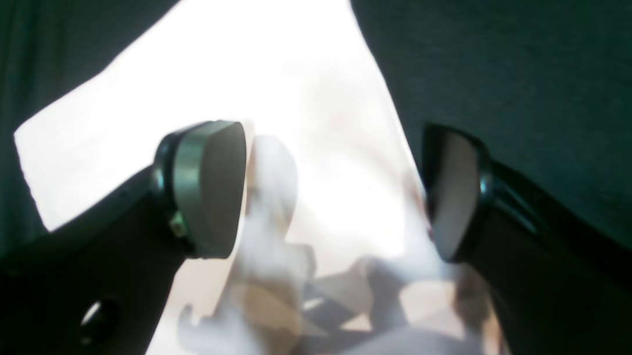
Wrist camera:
am i right that the spot at x=259, y=79 is further from camera than the spot at x=64, y=150
Return a boolean.
false
I want the one farther from the camera, the spot at x=427, y=11 or the spot at x=11, y=203.
the spot at x=11, y=203
How far does the spot at x=433, y=125 lie from the point of view of this shot? Roughly is fine.
roughly 4 inches
camera to the spot at x=359, y=18 distance pls
Roughly is fine.
roughly 5 inches
For this image, determine the depth of the spot at x=318, y=248. Roughly is fine.
roughly 4 inches
